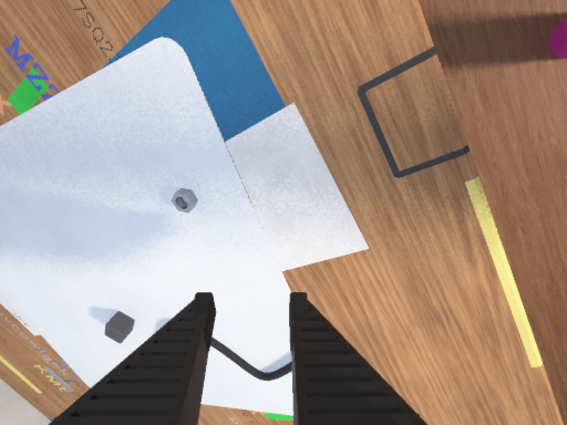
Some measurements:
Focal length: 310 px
In this image, the depth of the cube at <119, 327> is roughly 273 mm.
In this image, the depth of the nut at <182, 203> is roughly 191 mm.
In this image, the depth of the spot at pixel <248, 226> is roughly 188 mm.
In this image, the depth of the spot at pixel <175, 286> is roughly 240 mm.
In this image, the depth of the spot at pixel <515, 215> is roughly 909 mm.
In this image, the depth of the spot at pixel <312, 283> is roughly 196 mm.
